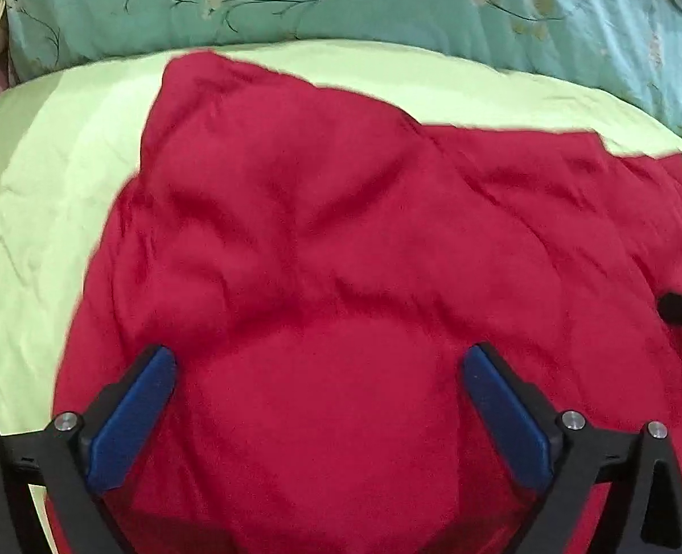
Q: Compare the depth of point x=385, y=81 and point x=393, y=533. Which is farther?
A: Point x=385, y=81.
Q: From where this photo was taken, how far away is point x=176, y=357? (Unit: mm) Roughly is fine. Don't use digits.
A: One hundred eight millimetres.
Q: Let me know the depth of point x=341, y=351. (Unit: mm) Roughly is fine. Don't use digits.
A: One hundred fifteen millimetres.
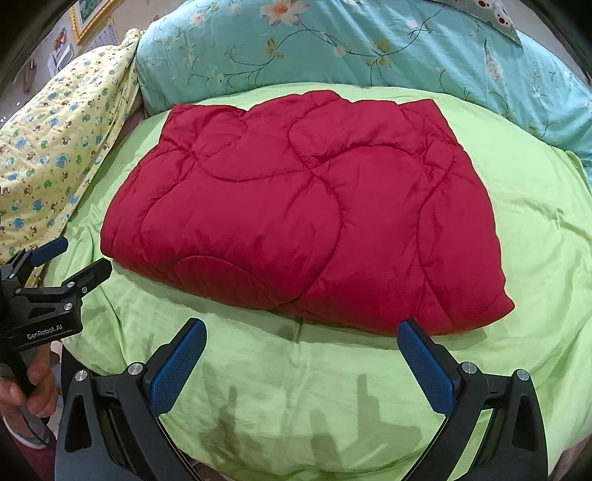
Q: Compare the depth of point x=263, y=158 and point x=279, y=278. Which is farther?
A: Point x=263, y=158.
Q: From where this photo was taken, how far away is point x=293, y=436? (Unit: mm) Roughly is fine. Don't use digits.
A: One hundred fifty millimetres.
Q: Let me know the depth of point x=179, y=403. (Unit: mm) Roughly is fine. Don't use digits.
A: One hundred eighty-four millimetres.
